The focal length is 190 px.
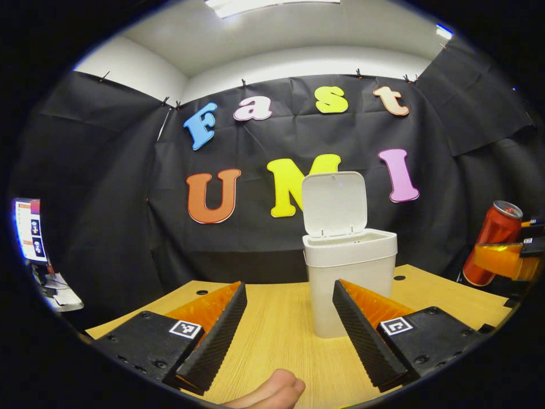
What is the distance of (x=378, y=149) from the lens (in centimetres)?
73.7

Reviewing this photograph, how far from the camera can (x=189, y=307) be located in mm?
95

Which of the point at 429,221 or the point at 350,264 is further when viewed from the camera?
the point at 429,221

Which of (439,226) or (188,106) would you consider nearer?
(439,226)

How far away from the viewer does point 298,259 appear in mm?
718

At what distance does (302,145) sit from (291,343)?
2.856 feet

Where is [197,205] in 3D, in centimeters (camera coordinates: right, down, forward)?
(-35.8, 0.3, 81.6)

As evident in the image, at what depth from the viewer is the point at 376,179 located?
727mm

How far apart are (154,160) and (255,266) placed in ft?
2.813

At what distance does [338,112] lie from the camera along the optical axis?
810mm

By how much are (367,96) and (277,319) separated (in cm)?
125.8

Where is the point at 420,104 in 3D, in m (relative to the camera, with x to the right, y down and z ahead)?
(0.847, -0.695, 0.638)

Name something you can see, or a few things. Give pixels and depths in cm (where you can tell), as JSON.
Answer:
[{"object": "red pop can", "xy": [491, 237]}, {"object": "wooden table", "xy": [281, 341], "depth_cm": 30.6}, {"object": "white desktop bin", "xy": [349, 267], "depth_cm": 27.5}, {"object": "screen", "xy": [30, 230]}]

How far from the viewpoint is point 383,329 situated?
0.182 ft

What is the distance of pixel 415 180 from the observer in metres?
0.666

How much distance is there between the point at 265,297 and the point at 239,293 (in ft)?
1.730

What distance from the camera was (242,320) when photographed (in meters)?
0.412

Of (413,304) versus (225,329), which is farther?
(413,304)
